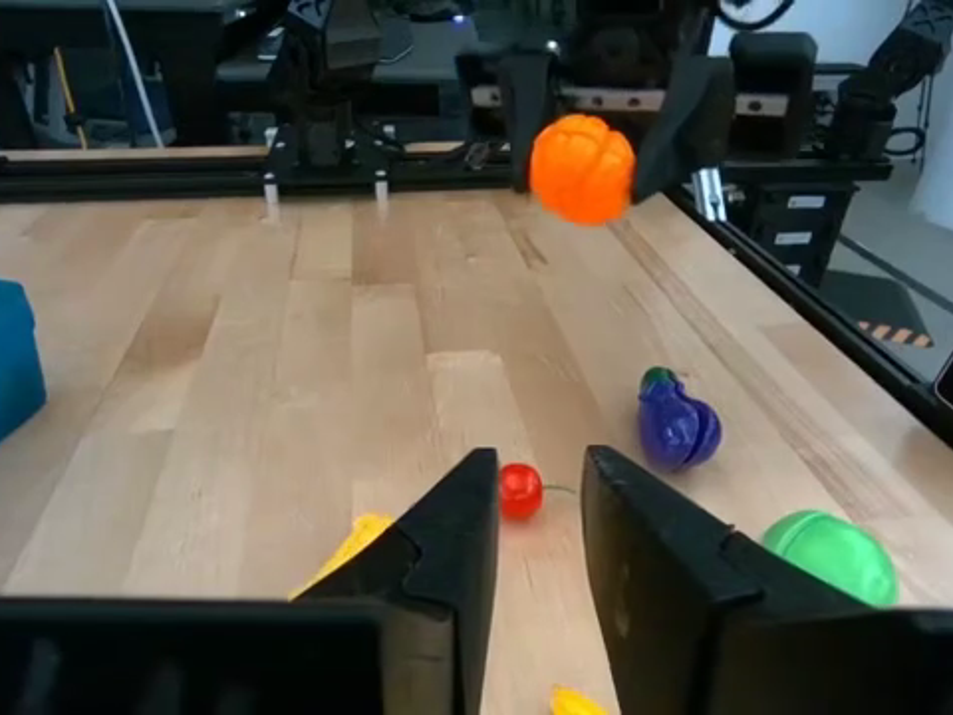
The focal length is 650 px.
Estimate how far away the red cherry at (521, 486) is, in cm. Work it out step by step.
Real size: about 2.5 cm
Endpoints: (521, 463), (521, 519)
Size in pixels = 519 - 463 = 56 px
Distance from the camera = focal length * real size / size in pixels = 650 * 2.5 / 56 = 29.0 cm
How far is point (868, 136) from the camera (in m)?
0.723
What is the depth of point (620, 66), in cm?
33.8
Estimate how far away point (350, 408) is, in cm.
36.6
